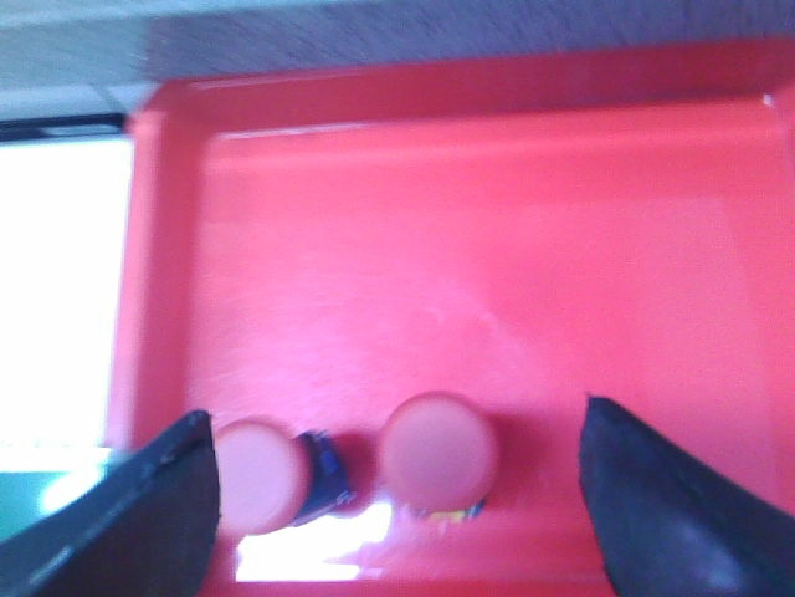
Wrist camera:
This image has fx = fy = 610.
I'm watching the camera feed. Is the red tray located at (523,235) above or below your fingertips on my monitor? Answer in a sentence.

The red tray located at (523,235) appears above the fingertips in the picture.

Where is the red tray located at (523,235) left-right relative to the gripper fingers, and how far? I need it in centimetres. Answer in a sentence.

In the left-right direction, the red tray located at (523,235) is displaced from the claw by 5.7 centimetres to the right.

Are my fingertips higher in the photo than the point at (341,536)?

Yep.

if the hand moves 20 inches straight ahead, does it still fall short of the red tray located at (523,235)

Nope

